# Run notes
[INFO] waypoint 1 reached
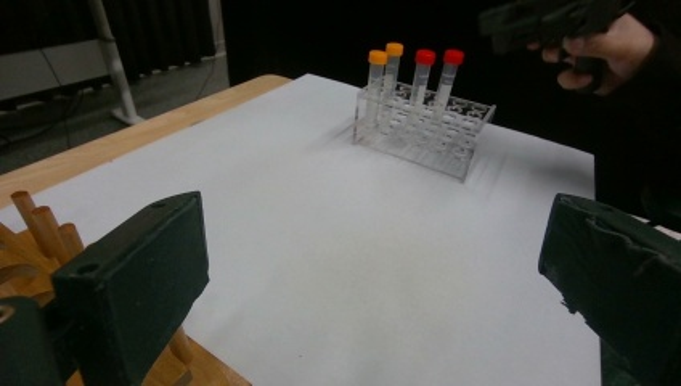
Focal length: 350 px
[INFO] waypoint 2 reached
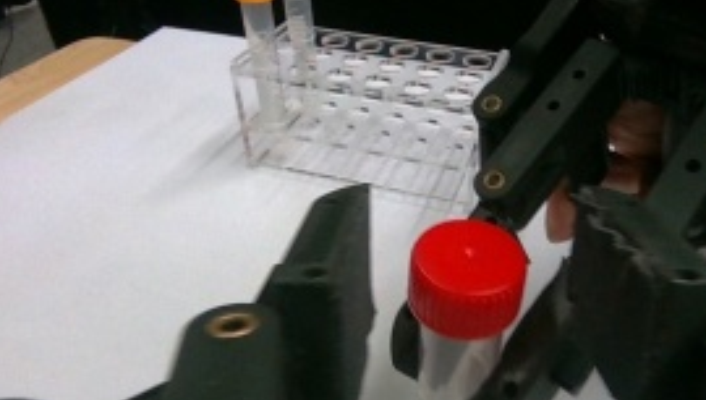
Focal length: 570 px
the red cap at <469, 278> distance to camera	9 centimeters
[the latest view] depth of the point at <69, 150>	41 centimeters
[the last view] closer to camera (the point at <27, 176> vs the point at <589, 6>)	the point at <589, 6>
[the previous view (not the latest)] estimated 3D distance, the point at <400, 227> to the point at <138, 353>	30 centimeters
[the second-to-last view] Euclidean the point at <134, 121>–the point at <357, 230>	171 centimeters
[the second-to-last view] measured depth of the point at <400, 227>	34 centimeters
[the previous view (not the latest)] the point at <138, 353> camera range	6 centimeters
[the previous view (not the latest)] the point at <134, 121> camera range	166 centimeters
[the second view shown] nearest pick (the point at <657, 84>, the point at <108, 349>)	the point at <657, 84>
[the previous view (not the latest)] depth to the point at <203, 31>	239 centimeters
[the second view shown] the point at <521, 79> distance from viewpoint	14 centimeters
